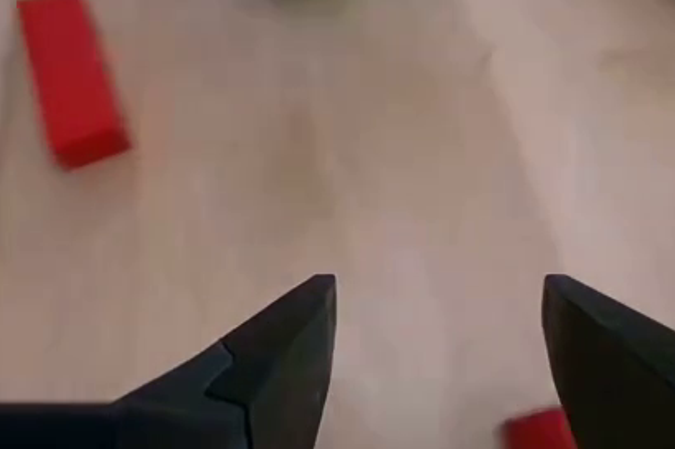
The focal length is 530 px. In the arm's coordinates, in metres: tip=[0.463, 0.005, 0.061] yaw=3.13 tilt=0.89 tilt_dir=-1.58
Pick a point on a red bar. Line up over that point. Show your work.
Red bar: pixel (538, 438)
Going straight down, the gripper lands at: (423, 365)
Offset right in the image ~ 0.030 m
Offset up in the image ~ -0.022 m
Image right, in the arm's axes = (cos(yaw), sin(yaw)) = (cos(3.13), sin(3.13)) = (-1.000, 0.012)
Image up, in the arm's axes = (-sin(yaw), cos(yaw)) = (-0.012, -1.000)
Move = offset right * image right + offset up * image up = 0.030 * (-1.000, 0.012) + (-0.022) * (-0.012, -1.000) = (-0.030, 0.022) m
Goal = tip + move = (0.463, 0.005) + (-0.030, 0.022) = (0.433, 0.027) m
Distance to move = sqrt((-0.030)**2 + 0.022**2) = 0.037 m
Lined up before moving (within 0.02 m)? 0.037 >= 0.02, so no
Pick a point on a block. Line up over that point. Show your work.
Block: pixel (86, 136)
Going straight down, the gripper lands at: (423, 365)
Offset right in the image ~ -0.113 m
Offset up in the image ~ 0.070 m
Image right, in the arm's axes = (cos(yaw), sin(yaw)) = (cos(3.13), sin(3.13)) = (-1.000, 0.012)
Image up, in the arm's axes = (-sin(yaw), cos(yaw)) = (-0.012, -1.000)
Move = offset right * image right + offset up * image up = -0.113 * (-1.000, 0.012) + 0.070 * (-0.012, -1.000) = (0.112, -0.071) m
Goal = tip + move = (0.463, 0.005) + (0.112, -0.071) = (0.575, -0.066) m
Distance to move = sqrt(0.112**2 + (-0.071)**2) = 0.133 m
Lined up before moving (within 0.02 m)? 0.133 >= 0.02, so no
